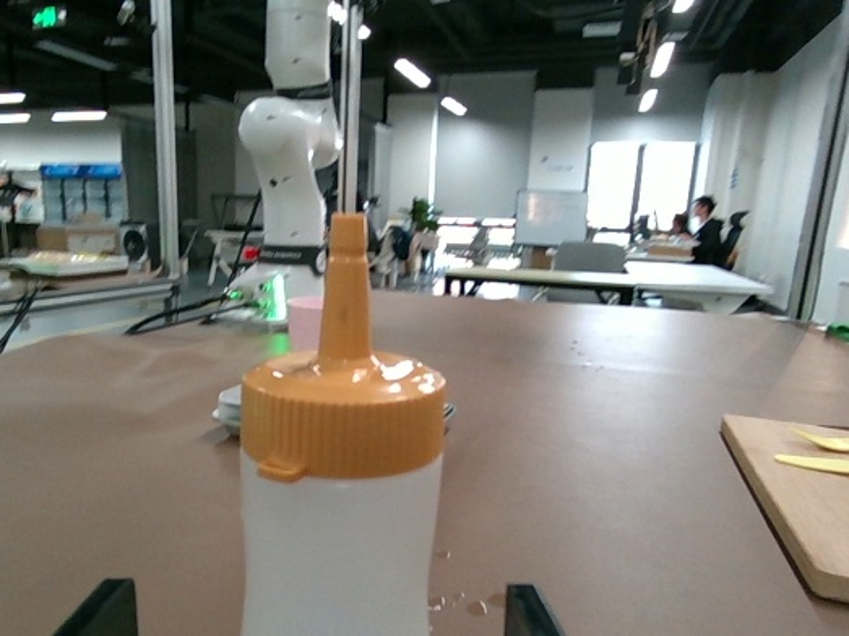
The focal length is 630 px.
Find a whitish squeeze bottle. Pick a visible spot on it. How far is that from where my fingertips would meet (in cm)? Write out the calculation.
Where the fingertips would meet: pixel (326, 595), depth: about 16.4 cm
Whitish squeeze bottle: pixel (340, 419), depth: about 13.8 cm
Forward = object depth - fingertip depth = 13.8 - 16.4 = -2.6 cm
Right of the fingertips: about 0.5 cm
Down from the fingertips: about -4.8 cm
Total distance = sqrt(forward^2 + right^2 + down^2) = sqrt((-2.6)^2 + 0.5^2 + (-4.8)^2) = 5.5 cm
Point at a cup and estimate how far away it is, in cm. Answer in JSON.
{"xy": [304, 307], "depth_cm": 55.7}
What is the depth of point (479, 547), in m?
0.394
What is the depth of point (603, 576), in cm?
36.6
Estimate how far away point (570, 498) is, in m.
0.471
